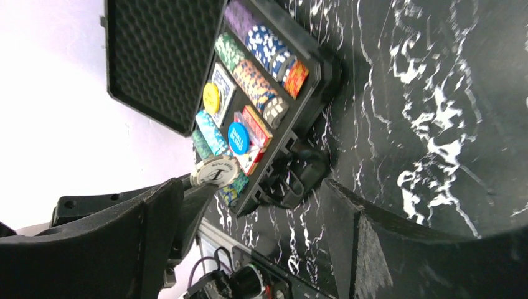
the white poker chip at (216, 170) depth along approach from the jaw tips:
4.8 centimetres.
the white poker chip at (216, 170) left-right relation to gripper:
Left.
